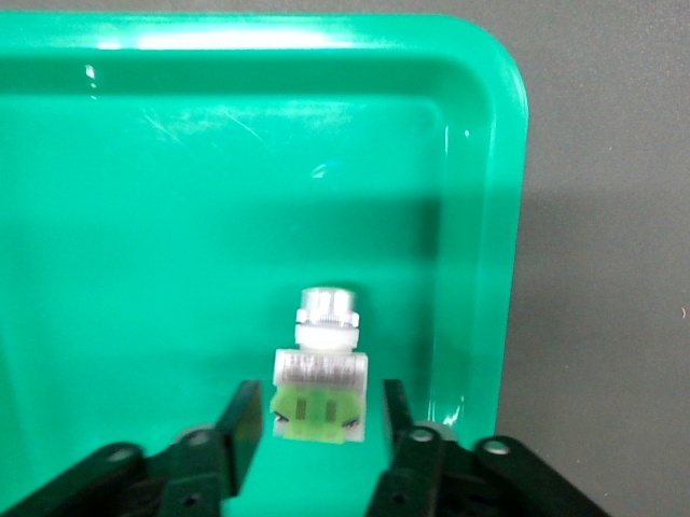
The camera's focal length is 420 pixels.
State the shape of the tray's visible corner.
Rounded
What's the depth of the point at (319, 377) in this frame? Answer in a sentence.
The point at (319, 377) sits about 7.0 inches away.
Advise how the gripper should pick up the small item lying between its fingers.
Grip it gently by its sides.
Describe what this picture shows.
A black two-fingered gripper reaches toward a small white and lime-green part with a ridged clear end, lying in a green tray on a grey surface.
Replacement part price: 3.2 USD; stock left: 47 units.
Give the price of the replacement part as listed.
The replacement part costs 3.2 USD.
